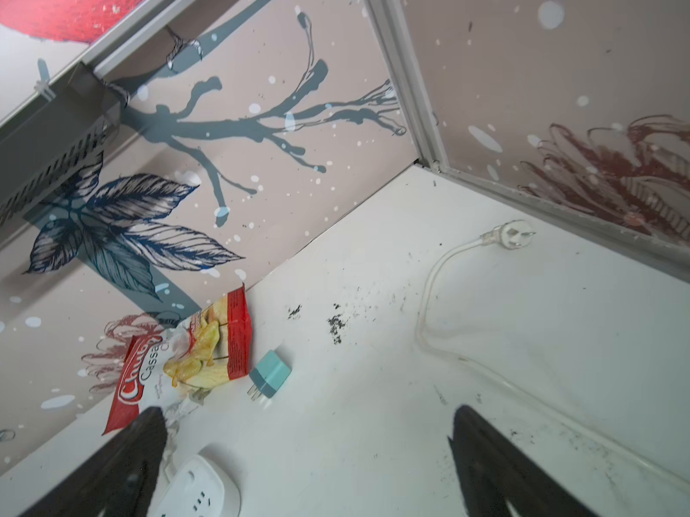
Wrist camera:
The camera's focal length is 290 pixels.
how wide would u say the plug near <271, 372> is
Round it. Approximately 4 centimetres
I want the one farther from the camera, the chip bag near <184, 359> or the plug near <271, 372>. The chip bag
